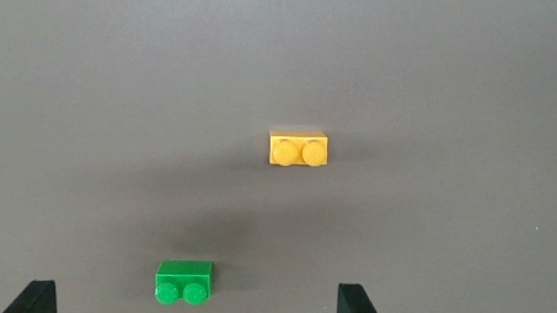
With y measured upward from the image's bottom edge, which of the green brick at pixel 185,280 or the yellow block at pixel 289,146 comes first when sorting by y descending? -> the yellow block
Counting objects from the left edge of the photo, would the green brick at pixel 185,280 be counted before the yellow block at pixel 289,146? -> yes
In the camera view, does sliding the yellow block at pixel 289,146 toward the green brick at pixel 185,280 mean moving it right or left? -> left
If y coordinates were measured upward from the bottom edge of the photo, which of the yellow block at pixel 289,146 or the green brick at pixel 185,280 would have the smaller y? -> the green brick
